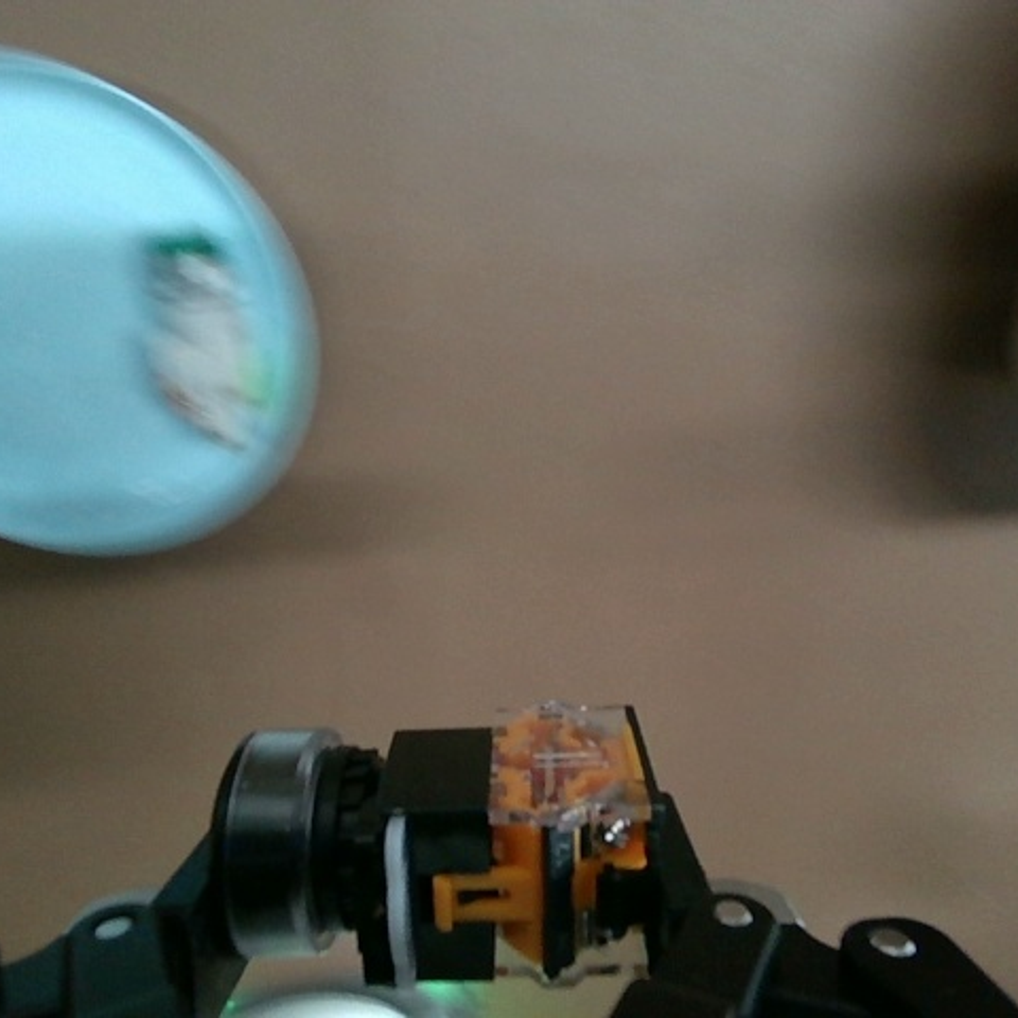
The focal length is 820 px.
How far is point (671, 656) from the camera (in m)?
0.442
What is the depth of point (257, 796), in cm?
12.3
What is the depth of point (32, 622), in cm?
37.8
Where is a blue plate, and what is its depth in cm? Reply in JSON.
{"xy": [1, 191], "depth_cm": 29.6}
